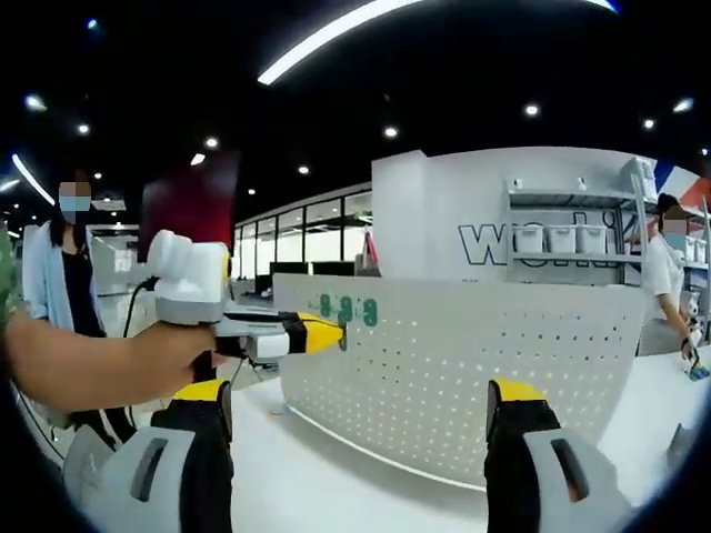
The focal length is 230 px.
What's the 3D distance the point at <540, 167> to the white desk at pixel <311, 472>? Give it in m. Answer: 3.104 m.
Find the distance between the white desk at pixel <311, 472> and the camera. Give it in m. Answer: 0.326 m.
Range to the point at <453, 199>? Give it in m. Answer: 2.568 m.
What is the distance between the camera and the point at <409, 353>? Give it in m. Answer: 0.336 m.
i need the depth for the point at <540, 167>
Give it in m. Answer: 1.869 m.
